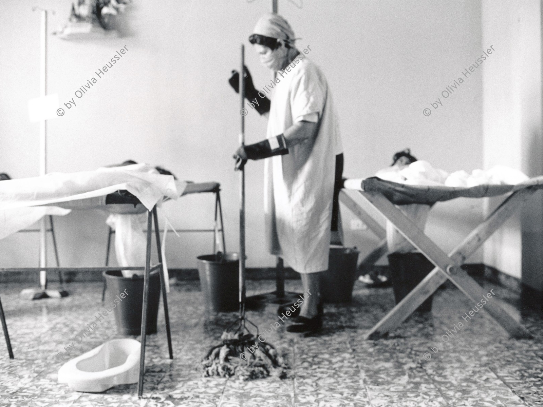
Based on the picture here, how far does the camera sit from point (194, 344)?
2.06 m

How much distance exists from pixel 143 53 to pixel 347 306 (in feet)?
7.25

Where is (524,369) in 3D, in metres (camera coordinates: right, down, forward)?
(0.89, 0.59, 1.71)

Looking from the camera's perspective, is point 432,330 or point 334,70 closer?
point 432,330

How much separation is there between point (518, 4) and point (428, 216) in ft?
4.69

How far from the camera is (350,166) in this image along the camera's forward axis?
344 centimetres

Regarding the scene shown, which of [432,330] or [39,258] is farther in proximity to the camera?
[39,258]

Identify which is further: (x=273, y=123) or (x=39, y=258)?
(x=39, y=258)

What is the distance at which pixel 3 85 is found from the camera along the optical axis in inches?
136

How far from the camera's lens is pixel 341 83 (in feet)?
11.1

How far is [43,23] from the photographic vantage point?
124 inches

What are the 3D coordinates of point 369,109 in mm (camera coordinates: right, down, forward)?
(685, -658, 3398)

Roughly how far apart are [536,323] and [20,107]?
346 cm

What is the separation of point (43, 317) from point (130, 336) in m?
0.67

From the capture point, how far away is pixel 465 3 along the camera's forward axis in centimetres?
333

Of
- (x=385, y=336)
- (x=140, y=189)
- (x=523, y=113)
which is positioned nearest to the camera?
(x=140, y=189)

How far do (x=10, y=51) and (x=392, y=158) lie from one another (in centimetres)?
275

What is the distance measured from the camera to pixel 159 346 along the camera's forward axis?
2.03 metres

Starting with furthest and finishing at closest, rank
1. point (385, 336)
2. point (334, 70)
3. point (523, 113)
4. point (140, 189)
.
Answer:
point (334, 70)
point (523, 113)
point (385, 336)
point (140, 189)

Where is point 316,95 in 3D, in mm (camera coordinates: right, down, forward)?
(195, -474, 2129)

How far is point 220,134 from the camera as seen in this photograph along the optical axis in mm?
3437

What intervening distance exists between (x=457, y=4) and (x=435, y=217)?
58.3 inches

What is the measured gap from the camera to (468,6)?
3.32 meters
